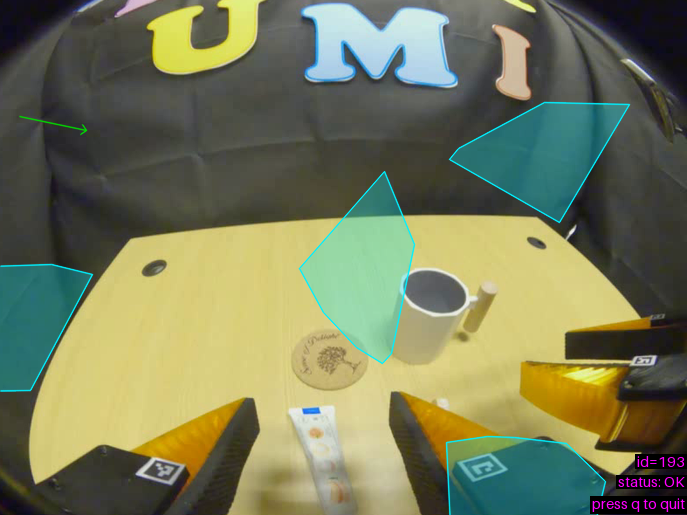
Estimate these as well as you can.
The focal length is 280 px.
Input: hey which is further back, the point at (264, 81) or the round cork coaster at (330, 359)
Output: point at (264, 81)
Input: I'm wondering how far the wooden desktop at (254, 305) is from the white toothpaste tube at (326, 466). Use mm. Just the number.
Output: 288
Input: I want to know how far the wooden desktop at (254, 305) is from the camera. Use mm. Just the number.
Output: 410
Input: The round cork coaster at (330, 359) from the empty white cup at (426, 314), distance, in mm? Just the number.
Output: 141
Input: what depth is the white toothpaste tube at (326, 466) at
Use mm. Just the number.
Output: 205
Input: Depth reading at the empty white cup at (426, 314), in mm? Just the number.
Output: 271
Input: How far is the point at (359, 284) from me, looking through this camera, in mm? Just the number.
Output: 463
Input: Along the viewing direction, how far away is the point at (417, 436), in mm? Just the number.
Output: 90
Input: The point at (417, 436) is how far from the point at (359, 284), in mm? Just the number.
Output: 375
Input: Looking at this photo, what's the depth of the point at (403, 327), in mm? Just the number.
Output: 302
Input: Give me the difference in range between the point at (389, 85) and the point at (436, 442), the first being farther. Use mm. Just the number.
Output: 526
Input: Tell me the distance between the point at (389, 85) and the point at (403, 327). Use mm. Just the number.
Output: 698
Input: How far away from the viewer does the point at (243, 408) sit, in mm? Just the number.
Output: 116
